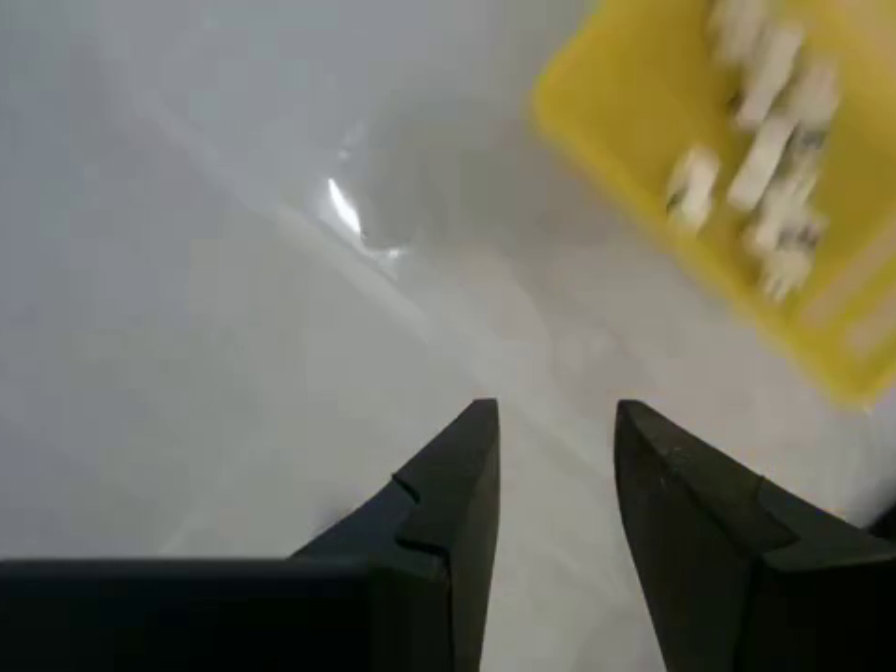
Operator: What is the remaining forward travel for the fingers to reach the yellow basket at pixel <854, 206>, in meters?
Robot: 0.144
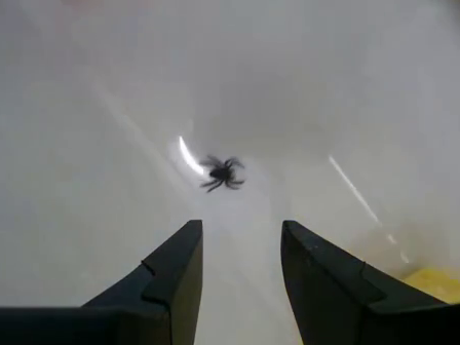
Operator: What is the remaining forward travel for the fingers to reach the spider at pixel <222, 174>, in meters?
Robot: 0.142
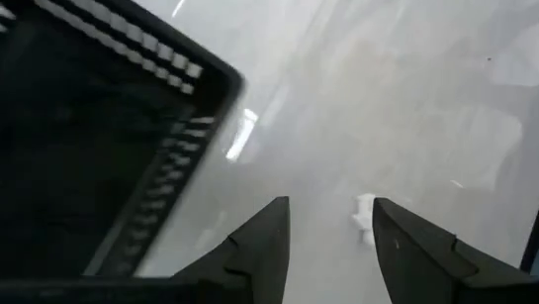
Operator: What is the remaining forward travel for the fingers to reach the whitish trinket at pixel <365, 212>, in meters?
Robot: 0.096
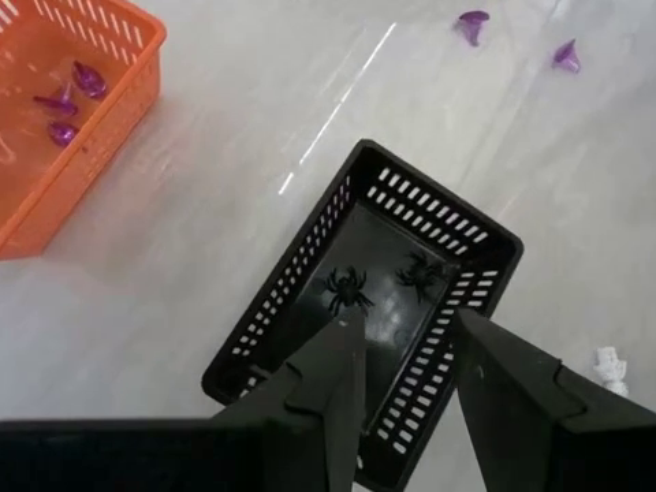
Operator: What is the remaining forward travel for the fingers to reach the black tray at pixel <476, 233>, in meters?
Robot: 0.154
